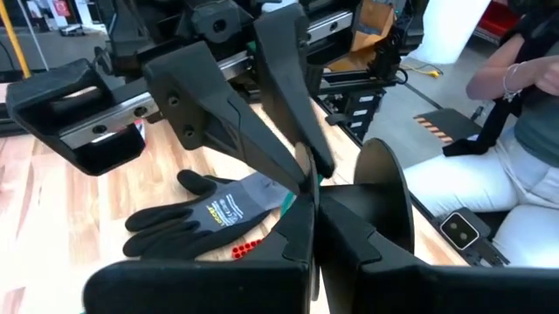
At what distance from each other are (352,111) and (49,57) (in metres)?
2.583

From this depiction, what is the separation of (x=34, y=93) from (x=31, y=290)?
0.992 feet

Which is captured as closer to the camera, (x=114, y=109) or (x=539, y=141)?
(x=114, y=109)

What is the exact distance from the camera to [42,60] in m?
2.100

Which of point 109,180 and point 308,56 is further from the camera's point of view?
point 109,180

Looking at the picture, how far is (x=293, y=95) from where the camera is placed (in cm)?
12.8

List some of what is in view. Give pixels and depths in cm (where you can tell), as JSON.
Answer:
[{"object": "green wire", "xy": [288, 201]}, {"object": "seated person", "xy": [524, 131], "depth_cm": 69.6}]

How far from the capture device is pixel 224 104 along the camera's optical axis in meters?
0.123

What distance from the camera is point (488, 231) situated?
381mm

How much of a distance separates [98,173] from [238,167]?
0.322 metres

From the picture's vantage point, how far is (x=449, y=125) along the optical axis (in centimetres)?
212.9

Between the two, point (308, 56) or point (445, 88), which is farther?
point (445, 88)

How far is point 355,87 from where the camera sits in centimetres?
73.0

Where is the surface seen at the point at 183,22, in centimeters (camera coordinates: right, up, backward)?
(-4.8, 6.7, -13.7)

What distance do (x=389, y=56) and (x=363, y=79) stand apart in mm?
83

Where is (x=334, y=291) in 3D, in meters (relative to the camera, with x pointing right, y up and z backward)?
(0.014, -0.036, -0.077)

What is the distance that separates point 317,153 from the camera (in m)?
0.118

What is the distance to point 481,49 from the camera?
329.4 cm
